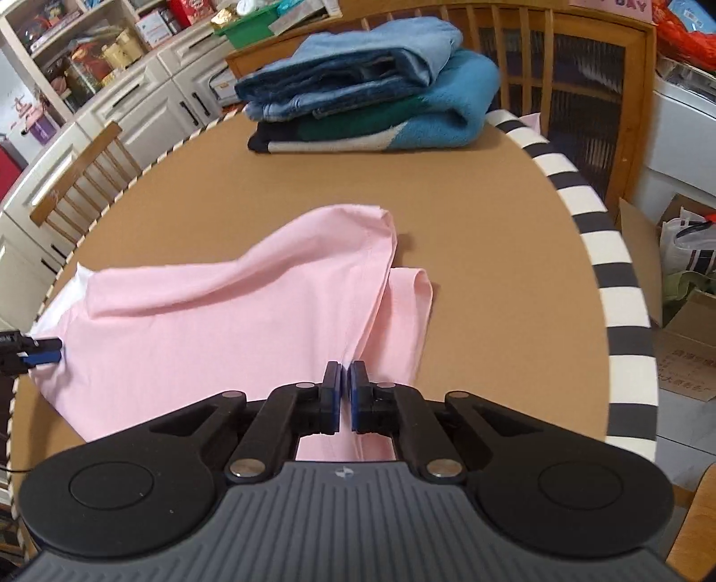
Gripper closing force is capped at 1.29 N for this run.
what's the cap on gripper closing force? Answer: 1.29 N
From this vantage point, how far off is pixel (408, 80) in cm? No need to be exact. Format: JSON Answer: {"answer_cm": 23}
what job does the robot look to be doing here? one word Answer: Folding
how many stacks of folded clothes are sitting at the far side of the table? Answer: Just one
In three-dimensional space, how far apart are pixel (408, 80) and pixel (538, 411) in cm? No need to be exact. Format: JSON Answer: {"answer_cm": 25}
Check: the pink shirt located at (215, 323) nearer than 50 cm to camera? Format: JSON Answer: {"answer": true}
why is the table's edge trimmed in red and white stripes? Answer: The stripes on the table's edge are black and white, not red and white.
